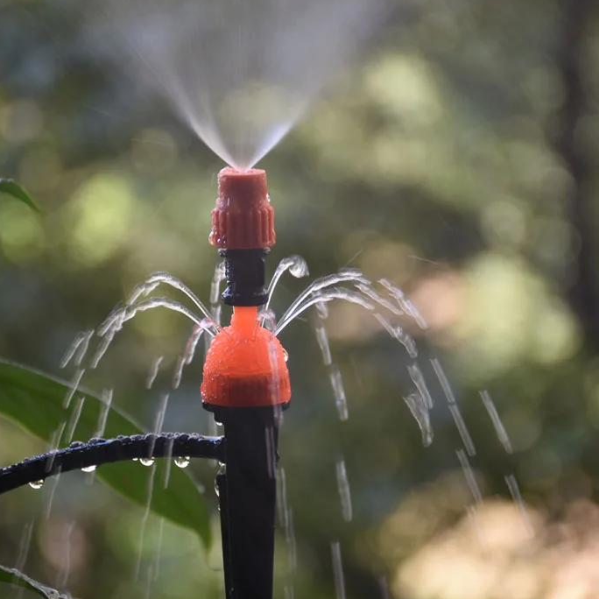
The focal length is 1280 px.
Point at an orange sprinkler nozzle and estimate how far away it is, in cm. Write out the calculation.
Location: (245, 365)
Edges: (245, 306), (245, 405)
Size in the image = 405 − 306 = 99 px
Physical size ≈ 2.3 cm
Distance = focal length × physical size ÷ size in the image = 1280 × 2.3 ÷ 99 = 29.7 cm
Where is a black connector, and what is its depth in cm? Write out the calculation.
Location: (244, 277)
Edges: (243, 250), (246, 305)
Size in the image = √((246 − 243)² + (305 − 250)²) = 55 px
Physical size ≈ 1.3 cm
Distance = focal length × physical size ÷ size in the image = 1280 × 1.3 ÷ 55 = 30.3 cm
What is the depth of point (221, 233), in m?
0.30
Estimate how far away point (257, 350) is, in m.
0.30
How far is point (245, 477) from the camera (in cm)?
30.5
